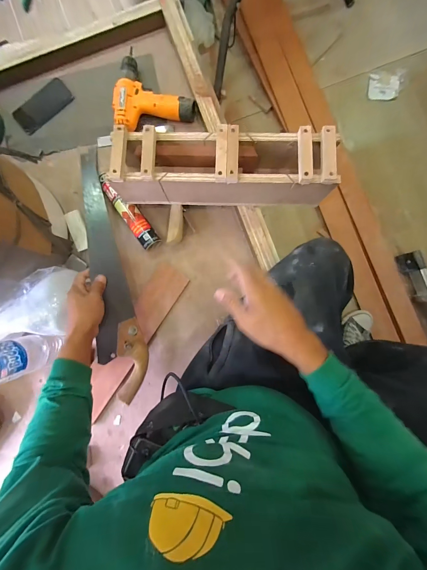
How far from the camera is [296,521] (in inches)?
8.36

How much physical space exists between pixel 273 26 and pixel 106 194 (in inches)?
35.72

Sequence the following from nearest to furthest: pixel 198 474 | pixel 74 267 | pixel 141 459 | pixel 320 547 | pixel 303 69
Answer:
pixel 320 547 → pixel 198 474 → pixel 141 459 → pixel 74 267 → pixel 303 69

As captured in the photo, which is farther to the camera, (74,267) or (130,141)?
(74,267)

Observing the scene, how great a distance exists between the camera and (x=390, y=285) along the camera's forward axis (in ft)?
3.001

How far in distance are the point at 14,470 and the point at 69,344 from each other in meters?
0.183

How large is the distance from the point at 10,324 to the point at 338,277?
655mm

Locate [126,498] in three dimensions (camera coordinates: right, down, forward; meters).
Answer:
(-0.073, 0.179, 0.213)

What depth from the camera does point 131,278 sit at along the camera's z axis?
62.3 cm

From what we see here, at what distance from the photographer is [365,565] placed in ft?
0.622

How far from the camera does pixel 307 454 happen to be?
316mm

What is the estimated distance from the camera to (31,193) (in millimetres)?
525

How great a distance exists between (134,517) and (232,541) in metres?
0.077

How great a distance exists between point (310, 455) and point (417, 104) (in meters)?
1.276

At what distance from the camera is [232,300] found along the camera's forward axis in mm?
390

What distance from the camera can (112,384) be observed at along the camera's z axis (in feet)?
2.019

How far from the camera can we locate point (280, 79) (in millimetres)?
928

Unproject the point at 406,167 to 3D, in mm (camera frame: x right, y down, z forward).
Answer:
(742, -450, 973)

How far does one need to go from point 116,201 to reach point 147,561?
1.996ft

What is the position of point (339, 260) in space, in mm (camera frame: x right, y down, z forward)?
(236, -47, 475)

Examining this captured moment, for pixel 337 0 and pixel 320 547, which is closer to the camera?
pixel 320 547

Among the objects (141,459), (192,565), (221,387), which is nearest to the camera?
(192,565)

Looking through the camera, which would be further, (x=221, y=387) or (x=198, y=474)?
(x=221, y=387)
